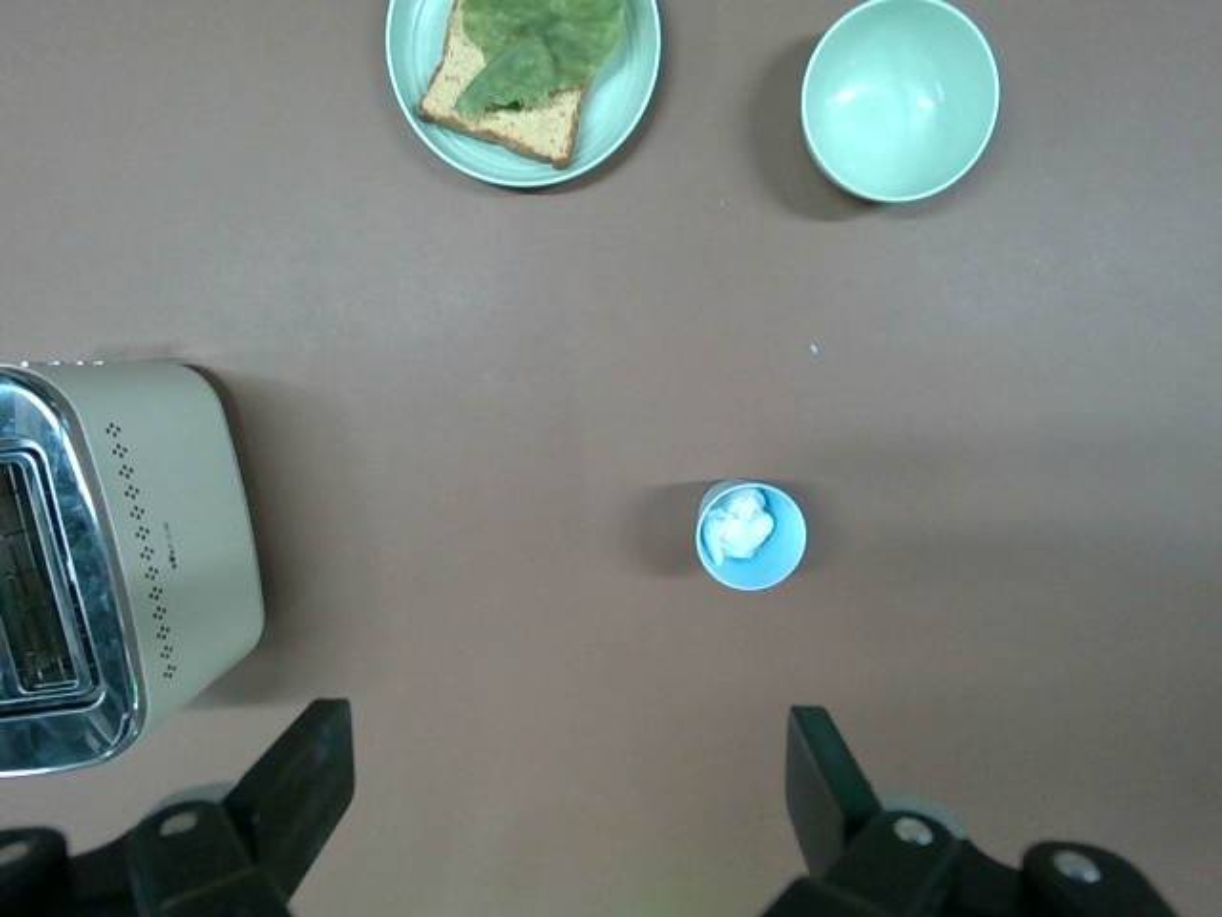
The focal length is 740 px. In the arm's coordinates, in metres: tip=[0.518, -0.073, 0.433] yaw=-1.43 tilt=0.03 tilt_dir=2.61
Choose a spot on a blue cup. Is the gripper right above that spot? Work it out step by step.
Blue cup: pixel (757, 572)
Where the gripper would land: (614, 483)
Error right in the picture ≈ 0.106 m
Error up in the picture ≈ -0.060 m
Picture right, in the arm's axes = (cos(yaw), sin(yaw)) = (cos(-1.43), sin(-1.43)) = (0.140, -0.990)
Picture up, in the arm's axes = (-sin(yaw), cos(yaw)) = (0.990, 0.140)
Move = error right · picture right + error up · picture up = 0.106 · (0.140, -0.990) + (-0.060) · (0.990, 0.140) = (-0.045, -0.113) m
Goal = tip + move = (0.518, -0.073) + (-0.045, -0.113) = (0.473, -0.186) m
Length of the move = √((-0.045)² + (-0.113)²) = 0.122 m
Lined up (within 0.02 m)? 0.122 ≥ 0.02, so no
